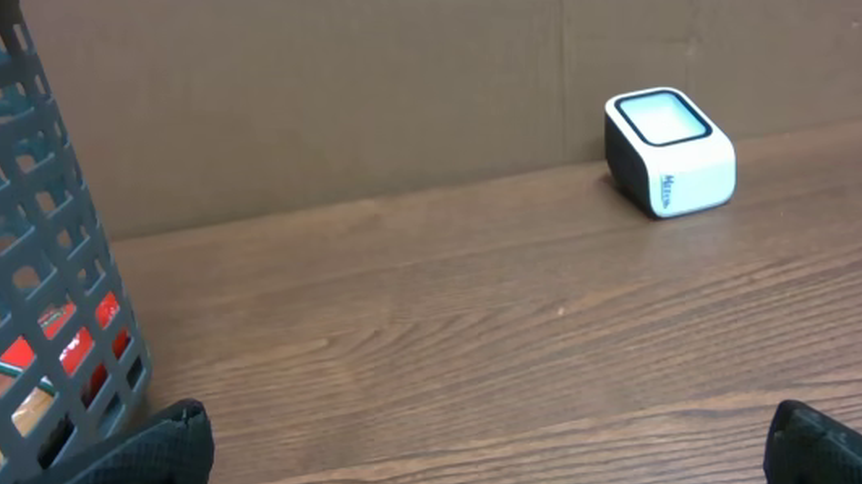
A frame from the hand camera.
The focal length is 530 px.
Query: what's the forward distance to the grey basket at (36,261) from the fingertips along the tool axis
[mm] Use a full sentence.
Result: The approach-axis offset between the TCP and the grey basket at (36,261) is 135 millimeters.
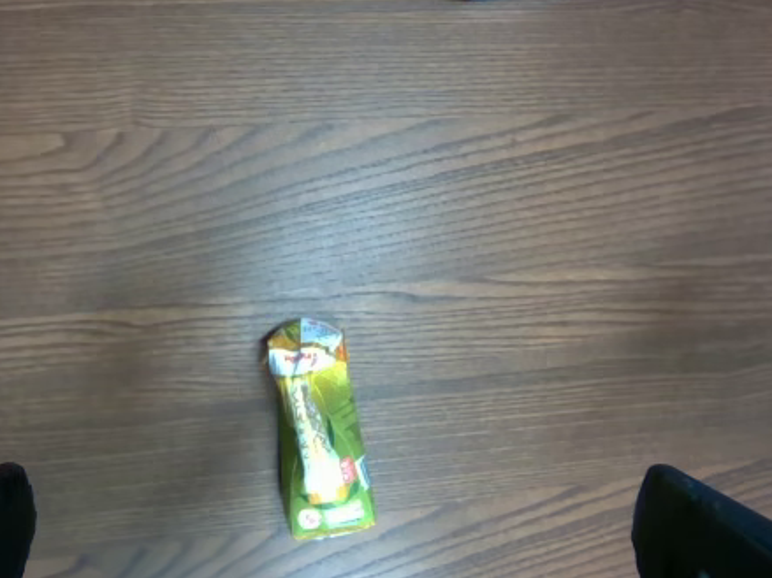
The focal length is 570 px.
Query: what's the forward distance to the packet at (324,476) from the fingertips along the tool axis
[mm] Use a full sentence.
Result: The approach-axis offset between the TCP and the packet at (324,476) is 199 millimeters.
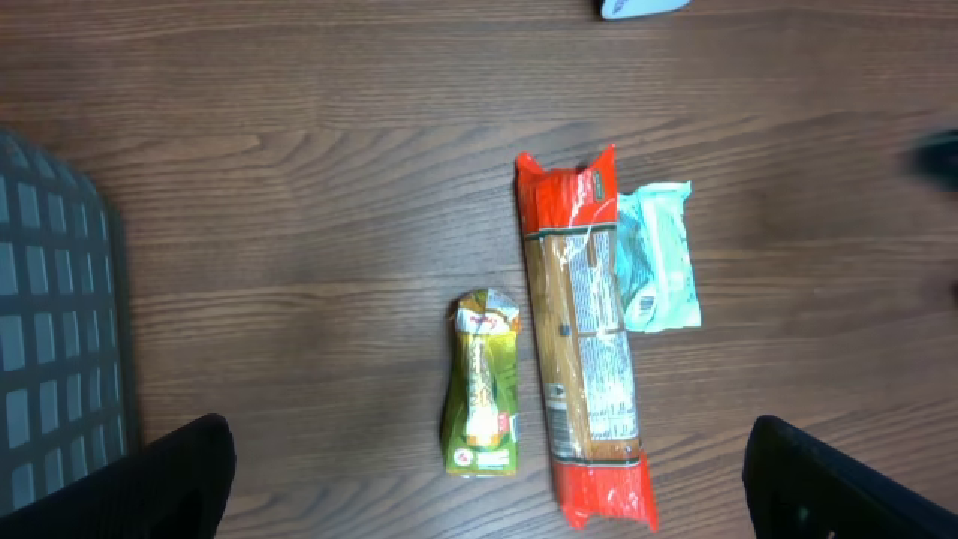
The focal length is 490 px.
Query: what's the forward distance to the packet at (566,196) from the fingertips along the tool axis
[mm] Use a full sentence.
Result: The approach-axis offset between the TCP and the packet at (566,196) is 288 millimeters.
